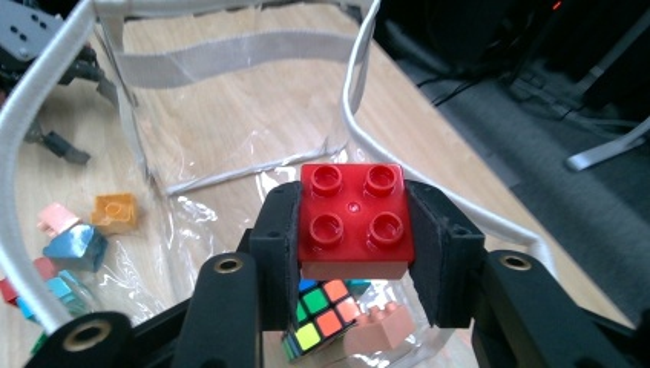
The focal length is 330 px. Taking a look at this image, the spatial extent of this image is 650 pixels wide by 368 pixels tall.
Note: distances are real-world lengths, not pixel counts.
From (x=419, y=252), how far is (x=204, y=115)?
385 mm

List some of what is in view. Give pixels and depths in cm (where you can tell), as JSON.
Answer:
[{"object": "pink brick", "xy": [379, 325], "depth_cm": 22.8}, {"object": "red four-stud brick", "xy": [354, 216], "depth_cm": 9.6}, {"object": "colour cube", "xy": [319, 318], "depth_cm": 24.4}, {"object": "clear plastic bag", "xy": [230, 98]}]

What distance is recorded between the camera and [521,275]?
0.063m

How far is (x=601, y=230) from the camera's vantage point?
4.034ft

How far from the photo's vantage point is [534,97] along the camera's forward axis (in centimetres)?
164.0

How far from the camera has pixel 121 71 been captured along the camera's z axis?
0.200 metres

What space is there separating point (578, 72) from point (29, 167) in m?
2.200

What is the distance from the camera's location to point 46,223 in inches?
10.92

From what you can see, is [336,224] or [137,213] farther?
[137,213]

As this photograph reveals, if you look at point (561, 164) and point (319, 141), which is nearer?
point (319, 141)

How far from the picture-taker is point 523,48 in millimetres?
1537

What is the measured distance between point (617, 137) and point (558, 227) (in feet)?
2.315

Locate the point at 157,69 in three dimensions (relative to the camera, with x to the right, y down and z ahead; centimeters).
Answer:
(-10.4, -7.1, 20.6)

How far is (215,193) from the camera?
353 mm

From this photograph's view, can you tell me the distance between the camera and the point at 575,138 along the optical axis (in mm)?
1512

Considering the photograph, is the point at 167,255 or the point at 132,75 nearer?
the point at 132,75

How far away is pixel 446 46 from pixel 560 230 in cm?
89.8

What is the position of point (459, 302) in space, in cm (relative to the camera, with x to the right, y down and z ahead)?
(3.0, 2.7, 7.5)
